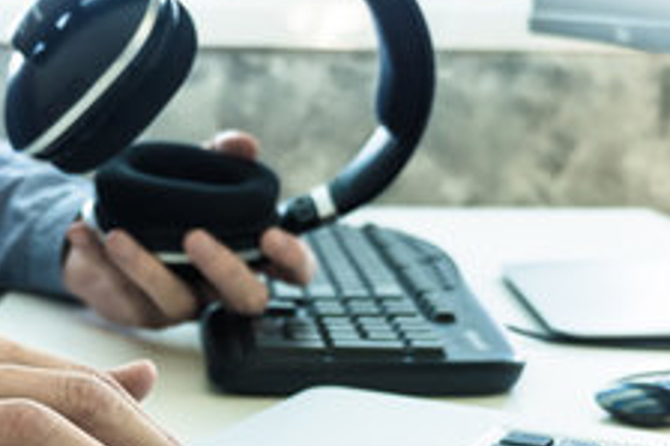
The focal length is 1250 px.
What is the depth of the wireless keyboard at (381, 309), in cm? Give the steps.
Endpoints: (204, 361), (524, 363)
Physical size ≈ 18.9 cm
Apparent size = √((524 - 204)² + (363 - 361)²) = 320 px
Depth = focal length · physical size / apparent size = 1250 · 18.9 / 320 = 73.8 cm
